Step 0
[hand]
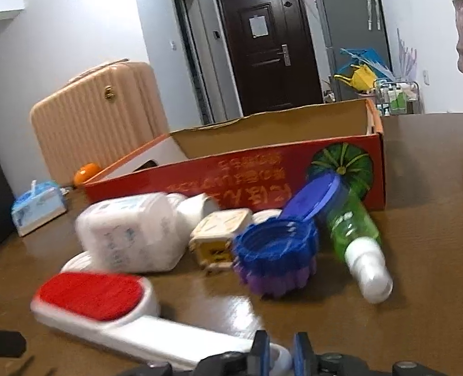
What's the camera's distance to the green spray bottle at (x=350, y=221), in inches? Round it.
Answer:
About 9 in.
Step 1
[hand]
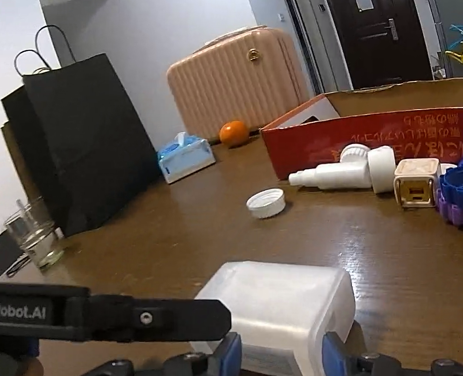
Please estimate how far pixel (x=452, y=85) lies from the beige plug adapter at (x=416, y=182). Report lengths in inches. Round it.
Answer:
roughly 12 in
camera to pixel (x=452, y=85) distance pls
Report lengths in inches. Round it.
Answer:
Its depth is about 18 in.
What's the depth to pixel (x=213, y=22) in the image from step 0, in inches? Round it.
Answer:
175 in or so.
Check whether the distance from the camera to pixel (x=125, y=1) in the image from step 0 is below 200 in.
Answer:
Yes.
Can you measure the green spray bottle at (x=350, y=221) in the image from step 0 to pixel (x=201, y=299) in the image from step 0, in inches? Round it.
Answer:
Straight line: 5 in.
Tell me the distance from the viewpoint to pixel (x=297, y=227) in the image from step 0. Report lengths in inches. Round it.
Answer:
Depth: 9 in.
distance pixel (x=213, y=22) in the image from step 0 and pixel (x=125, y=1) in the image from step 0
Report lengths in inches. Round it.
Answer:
~81 in
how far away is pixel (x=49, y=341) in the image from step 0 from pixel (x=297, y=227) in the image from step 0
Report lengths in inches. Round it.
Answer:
Around 8 in.
